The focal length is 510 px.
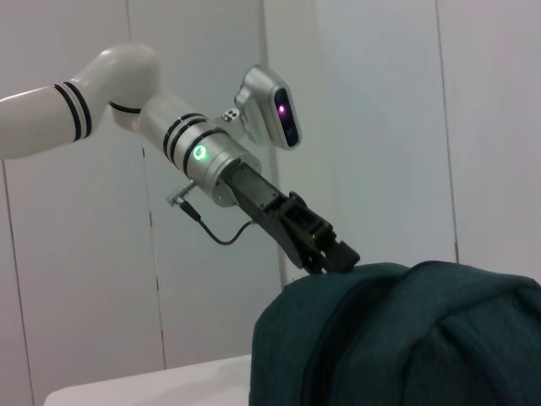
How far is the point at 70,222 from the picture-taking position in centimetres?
137.6

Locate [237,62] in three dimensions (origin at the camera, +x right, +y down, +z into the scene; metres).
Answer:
(-0.105, -0.388, 1.400)

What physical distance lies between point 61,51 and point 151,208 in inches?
18.35

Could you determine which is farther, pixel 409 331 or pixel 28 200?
pixel 28 200

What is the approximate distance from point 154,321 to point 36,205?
17.25 inches

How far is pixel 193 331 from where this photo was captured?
143.3cm

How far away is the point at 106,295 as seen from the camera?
1.395 meters

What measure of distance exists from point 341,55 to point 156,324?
2.910ft

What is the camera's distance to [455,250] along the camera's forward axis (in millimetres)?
721

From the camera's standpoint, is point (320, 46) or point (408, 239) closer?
point (408, 239)

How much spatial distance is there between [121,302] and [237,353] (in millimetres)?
352

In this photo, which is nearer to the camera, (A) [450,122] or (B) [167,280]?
(A) [450,122]

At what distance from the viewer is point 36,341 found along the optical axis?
1.370 metres

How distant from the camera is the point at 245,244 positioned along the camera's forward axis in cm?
144.5

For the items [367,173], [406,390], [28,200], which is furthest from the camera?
[28,200]

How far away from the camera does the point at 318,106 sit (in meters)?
1.095

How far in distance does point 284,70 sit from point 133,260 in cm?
65.0

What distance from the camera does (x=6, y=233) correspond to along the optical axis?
4.444 feet

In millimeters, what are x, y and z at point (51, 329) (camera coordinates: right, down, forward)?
(-597, 333, 1376)

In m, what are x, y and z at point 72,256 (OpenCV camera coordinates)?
(-0.546, 0.140, 1.380)

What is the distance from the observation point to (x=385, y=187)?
866 millimetres

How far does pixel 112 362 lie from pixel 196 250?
37.4 cm

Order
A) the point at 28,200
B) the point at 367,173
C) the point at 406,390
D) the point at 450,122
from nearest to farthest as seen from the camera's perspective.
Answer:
the point at 406,390, the point at 450,122, the point at 367,173, the point at 28,200
